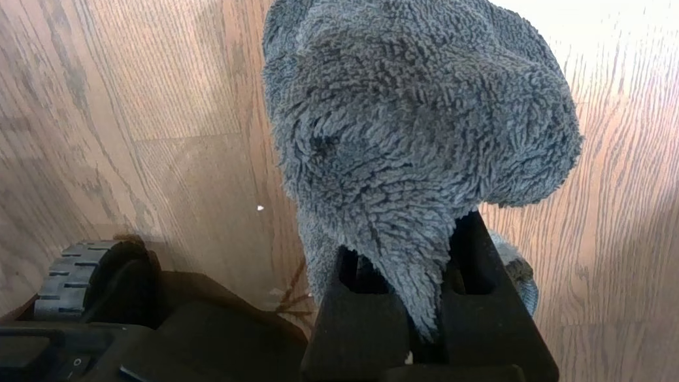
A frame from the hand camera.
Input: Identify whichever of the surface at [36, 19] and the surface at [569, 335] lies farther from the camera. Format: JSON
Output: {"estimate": "surface at [569, 335]"}
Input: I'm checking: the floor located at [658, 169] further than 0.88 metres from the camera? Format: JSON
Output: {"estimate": false}
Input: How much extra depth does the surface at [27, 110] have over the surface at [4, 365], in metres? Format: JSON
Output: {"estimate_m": 0.119}
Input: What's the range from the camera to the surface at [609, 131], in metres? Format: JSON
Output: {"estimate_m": 0.443}
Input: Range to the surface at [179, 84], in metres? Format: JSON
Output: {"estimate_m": 0.453}
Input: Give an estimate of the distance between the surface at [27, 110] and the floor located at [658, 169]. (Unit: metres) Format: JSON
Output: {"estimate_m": 0.713}
